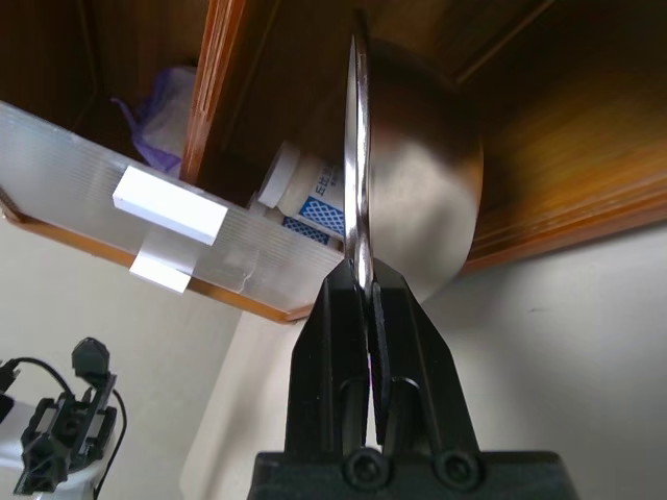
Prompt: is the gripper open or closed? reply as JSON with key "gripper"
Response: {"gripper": "closed"}

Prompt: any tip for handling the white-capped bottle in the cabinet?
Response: Grip it gently around the body and keep it clear of the large round metallic object beside it as you lift it out.

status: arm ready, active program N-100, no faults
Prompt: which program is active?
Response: N-100

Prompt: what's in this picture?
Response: A tilted wrist-camera view of a black gripper in front of an open wooden cabinet holding a white-capped bottle, a large round metallic object and a white and purple bag-like item, with other black equipment at the lower left.

Prompt: What's the distance from my viewpoint to the spot @ <156, 116>? Tell me briefly.
Response: 36.4 cm, roughly.

Prompt: Does the spot at pixel <131, 76> or the spot at pixel <97, 377> sit farther from the camera? Answer in a sentence.
Response: The spot at pixel <131, 76> lies farther out.

